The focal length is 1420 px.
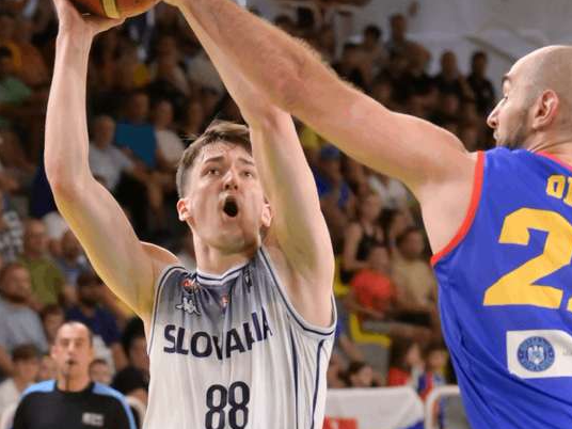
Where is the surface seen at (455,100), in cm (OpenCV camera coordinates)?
(171, -115, 1433)

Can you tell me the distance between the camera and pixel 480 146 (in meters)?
14.2

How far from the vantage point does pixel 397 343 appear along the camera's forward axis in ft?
34.0

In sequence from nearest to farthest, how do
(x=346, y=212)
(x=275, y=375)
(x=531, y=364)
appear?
(x=531, y=364)
(x=275, y=375)
(x=346, y=212)

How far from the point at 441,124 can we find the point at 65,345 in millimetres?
7505

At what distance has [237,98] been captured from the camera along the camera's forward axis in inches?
131

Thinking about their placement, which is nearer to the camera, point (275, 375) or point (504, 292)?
point (504, 292)

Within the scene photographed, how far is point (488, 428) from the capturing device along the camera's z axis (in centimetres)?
293

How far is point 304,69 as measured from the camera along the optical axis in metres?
2.85

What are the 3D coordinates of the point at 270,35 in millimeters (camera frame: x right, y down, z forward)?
(-31, -357, 2836)

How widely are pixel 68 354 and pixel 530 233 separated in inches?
182

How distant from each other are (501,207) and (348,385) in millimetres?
6881

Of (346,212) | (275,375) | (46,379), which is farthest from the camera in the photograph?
(346,212)

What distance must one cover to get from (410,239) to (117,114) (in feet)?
8.82

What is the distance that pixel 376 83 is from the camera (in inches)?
567

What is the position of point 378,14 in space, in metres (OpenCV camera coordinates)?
(1.19, -2.57, 18.23)

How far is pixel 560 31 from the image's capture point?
1724 cm

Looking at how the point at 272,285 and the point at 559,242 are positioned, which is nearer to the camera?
the point at 559,242

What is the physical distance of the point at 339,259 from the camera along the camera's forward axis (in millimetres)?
11587

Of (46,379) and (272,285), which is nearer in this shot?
(272,285)

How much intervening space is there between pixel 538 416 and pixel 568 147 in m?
0.60

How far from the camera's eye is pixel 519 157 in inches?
117

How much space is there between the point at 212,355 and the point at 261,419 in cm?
21
